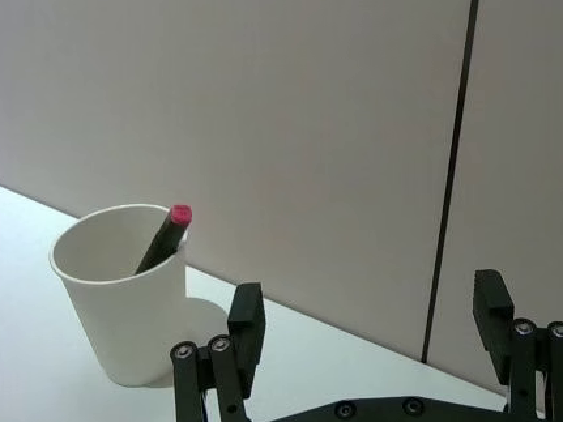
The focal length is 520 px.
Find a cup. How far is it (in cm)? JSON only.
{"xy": [131, 315], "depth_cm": 34.0}
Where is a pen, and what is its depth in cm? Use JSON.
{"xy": [166, 241], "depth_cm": 34.0}
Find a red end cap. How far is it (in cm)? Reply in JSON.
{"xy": [180, 213], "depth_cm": 33.0}
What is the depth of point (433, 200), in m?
0.343
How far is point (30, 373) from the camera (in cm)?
39.4
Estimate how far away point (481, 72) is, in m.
0.294
